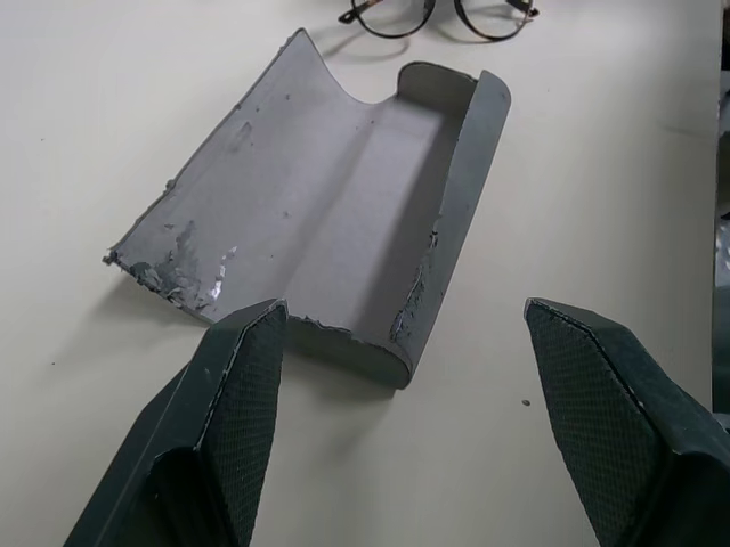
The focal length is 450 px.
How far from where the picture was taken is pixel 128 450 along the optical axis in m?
0.059

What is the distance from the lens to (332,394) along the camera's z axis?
160mm

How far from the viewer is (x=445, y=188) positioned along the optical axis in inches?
6.63

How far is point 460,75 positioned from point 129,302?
0.606 feet

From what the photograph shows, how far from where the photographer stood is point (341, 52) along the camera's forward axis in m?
0.288

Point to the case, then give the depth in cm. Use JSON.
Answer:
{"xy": [341, 215], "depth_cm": 21.3}

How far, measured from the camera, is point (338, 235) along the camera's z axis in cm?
20.6

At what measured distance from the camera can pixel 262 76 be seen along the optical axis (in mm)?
216

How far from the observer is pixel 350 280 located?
19.2cm

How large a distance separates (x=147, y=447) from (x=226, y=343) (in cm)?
2.0

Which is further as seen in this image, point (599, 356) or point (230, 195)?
point (230, 195)

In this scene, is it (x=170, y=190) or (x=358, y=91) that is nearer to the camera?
(x=170, y=190)

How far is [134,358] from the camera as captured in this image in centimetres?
17.8

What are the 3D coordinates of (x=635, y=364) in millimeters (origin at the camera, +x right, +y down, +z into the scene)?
(41, 14, 68)

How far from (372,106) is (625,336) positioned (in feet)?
0.697

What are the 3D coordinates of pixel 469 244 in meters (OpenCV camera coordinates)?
(0.046, -0.012, 0.197)

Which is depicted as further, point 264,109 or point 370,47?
point 370,47

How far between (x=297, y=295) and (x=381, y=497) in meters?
0.086
